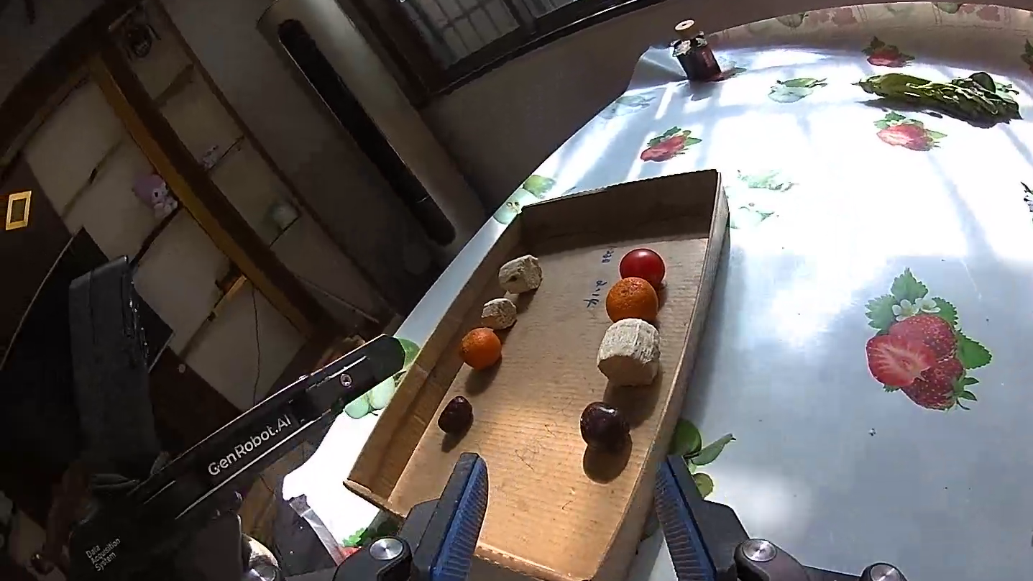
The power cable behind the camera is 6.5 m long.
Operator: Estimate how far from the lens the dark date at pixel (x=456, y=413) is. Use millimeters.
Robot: 294 millimetres.
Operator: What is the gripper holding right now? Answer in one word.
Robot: Nothing
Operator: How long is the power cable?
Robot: The power cable is 6.5 m long.
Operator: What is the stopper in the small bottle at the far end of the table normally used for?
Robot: It is used to close the bottle so the contents don't spill.
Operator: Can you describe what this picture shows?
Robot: A gripper is in front of a shallow cardboard box of small fruits and pale chunks, on a table with a shiny fruit-patterned cover.
